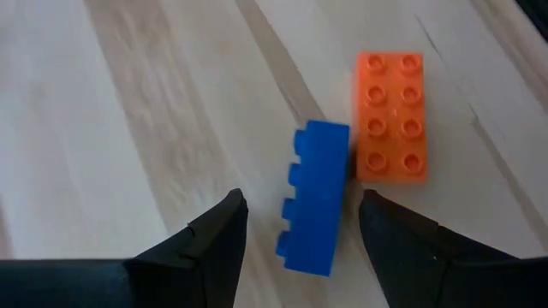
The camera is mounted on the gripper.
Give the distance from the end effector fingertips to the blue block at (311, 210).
0.8 centimetres

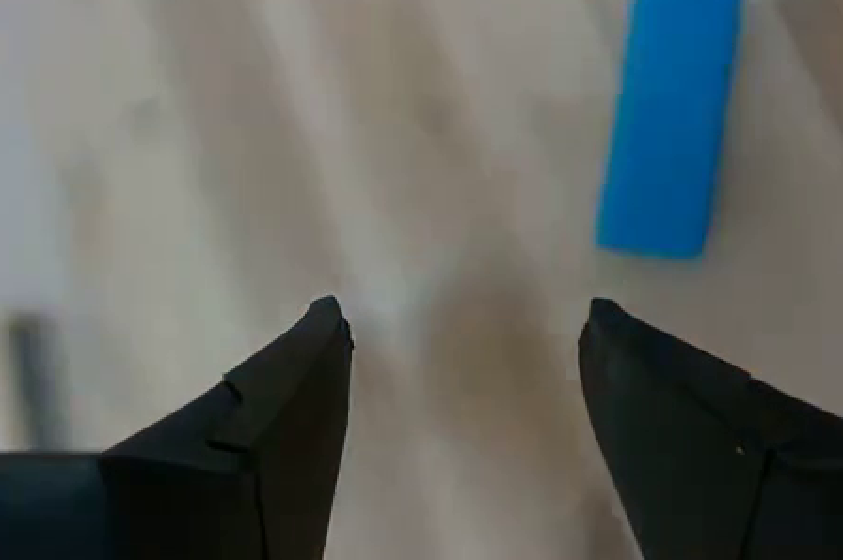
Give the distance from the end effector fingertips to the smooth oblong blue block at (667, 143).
7.9 centimetres

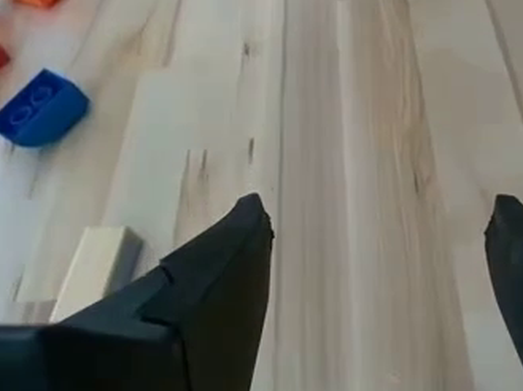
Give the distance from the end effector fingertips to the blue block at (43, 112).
26.0 centimetres

